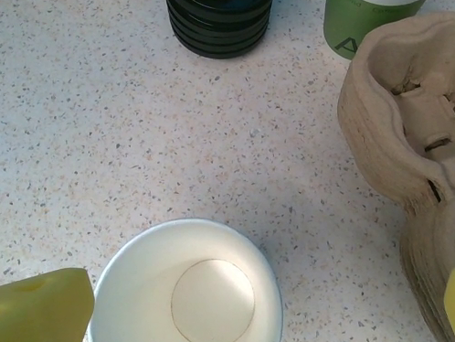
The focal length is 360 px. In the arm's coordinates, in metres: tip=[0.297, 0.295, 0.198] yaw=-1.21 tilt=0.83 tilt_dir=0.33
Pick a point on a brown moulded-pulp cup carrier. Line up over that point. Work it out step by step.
Brown moulded-pulp cup carrier: at (426, 112)
Going straight down, the gripper lands at: (262, 289)
Error right in the picture ~ 0.116 m
Error up in the picture ~ 0.114 m
Picture right, in the arm's axes = (cos(yaw), sin(yaw)) = (cos(-1.21), sin(-1.21)) = (0.353, -0.936)
Picture up, in the arm's axes = (-sin(yaw), cos(yaw)) = (0.936, 0.353)
Move = error right * picture right + error up * picture up = 0.116 * (0.353, -0.936) + 0.114 * (0.936, 0.353) = (0.148, -0.068) m
Goal = tip + move = (0.297, 0.295) + (0.148, -0.068) = (0.445, 0.227) m
Distance to move = sqrt(0.148**2 + (-0.068)**2) = 0.163 m
Lined up already (within 0.02 m)? 0.163 >= 0.02, so no
